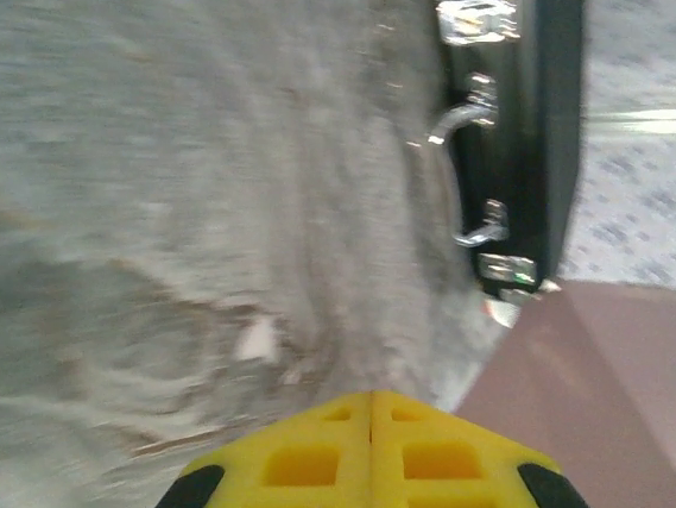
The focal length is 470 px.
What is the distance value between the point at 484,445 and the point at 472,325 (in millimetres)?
366

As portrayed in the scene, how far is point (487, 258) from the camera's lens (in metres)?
0.371

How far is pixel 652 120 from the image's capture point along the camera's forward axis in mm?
709

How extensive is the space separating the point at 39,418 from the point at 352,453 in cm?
8.3

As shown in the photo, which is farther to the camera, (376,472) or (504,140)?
(504,140)

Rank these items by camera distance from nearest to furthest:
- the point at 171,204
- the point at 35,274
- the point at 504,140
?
the point at 35,274 → the point at 171,204 → the point at 504,140

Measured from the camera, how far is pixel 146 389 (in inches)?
5.29

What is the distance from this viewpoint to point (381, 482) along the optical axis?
0.060 m

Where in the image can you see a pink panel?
(623, 402)

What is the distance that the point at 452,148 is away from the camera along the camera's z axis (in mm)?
326

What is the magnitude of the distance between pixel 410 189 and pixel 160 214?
0.560 ft

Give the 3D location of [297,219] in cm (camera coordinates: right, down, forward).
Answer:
(-1.6, -1.4, 18.4)

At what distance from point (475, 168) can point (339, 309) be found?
0.168 metres

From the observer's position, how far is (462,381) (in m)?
0.412

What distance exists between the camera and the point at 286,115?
0.564ft

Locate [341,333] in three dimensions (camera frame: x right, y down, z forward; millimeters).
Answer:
(2, 38, 223)

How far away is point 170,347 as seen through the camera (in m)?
0.140

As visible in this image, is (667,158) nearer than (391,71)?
No
